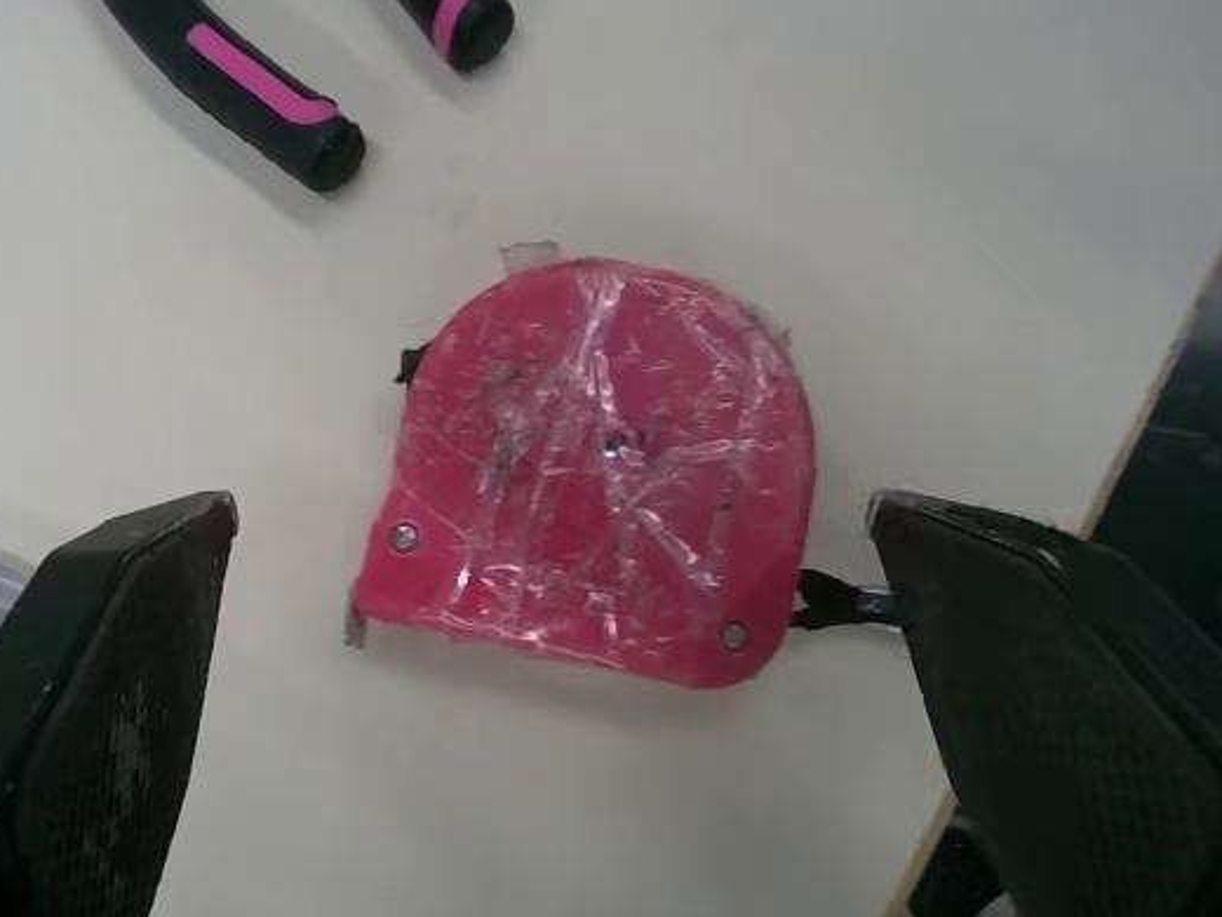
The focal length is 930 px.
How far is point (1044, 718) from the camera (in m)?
0.071
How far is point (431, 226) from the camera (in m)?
0.157
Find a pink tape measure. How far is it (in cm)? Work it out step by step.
Position in the image: (602, 466)
Edge pixels: (399, 437), (814, 490)
Size in the image = sqrt((814 - 399)^2 + (490 - 437)^2) = 418 px
True size: about 5.7 cm
Depth = focal length * true size / size in the image = 930 * 5.7 / 418 = 12.7 cm
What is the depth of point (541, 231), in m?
0.155
